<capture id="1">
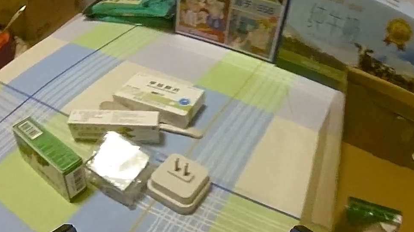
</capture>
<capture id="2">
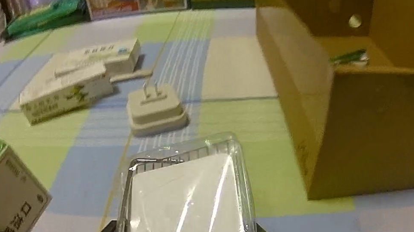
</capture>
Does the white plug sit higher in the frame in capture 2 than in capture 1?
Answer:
yes
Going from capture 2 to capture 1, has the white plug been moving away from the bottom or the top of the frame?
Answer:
the top
